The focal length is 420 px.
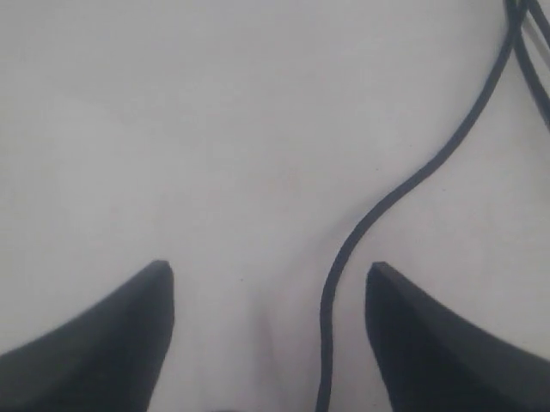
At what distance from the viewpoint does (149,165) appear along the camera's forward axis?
0.298m

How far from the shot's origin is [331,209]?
0.273m

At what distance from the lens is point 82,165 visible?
30.3 cm

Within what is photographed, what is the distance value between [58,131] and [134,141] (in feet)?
0.196

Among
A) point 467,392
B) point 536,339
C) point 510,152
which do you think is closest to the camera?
point 467,392

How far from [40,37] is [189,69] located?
132 mm

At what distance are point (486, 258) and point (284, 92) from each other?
6.70 inches

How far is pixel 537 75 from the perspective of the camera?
0.283 meters

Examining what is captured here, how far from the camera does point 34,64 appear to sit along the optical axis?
1.109 feet

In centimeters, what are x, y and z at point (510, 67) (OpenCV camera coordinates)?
(16.2, -8.2, 29.1)

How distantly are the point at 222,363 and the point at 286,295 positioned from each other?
54 mm

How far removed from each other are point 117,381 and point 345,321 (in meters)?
0.189

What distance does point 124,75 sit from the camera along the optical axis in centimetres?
32.5

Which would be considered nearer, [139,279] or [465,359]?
[465,359]

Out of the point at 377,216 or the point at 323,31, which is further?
the point at 323,31

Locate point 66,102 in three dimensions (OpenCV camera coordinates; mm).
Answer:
(-156, -64, 322)

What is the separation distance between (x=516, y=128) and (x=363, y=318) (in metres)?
0.158

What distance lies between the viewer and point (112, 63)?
330 millimetres

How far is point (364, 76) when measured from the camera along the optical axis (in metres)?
0.301

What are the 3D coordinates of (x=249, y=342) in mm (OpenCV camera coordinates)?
(-14, 93, 252)

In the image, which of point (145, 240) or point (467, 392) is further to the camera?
point (145, 240)

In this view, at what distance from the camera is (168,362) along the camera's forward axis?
25.4 centimetres

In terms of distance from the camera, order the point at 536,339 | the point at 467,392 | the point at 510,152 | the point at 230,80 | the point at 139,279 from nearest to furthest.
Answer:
the point at 467,392
the point at 139,279
the point at 536,339
the point at 510,152
the point at 230,80
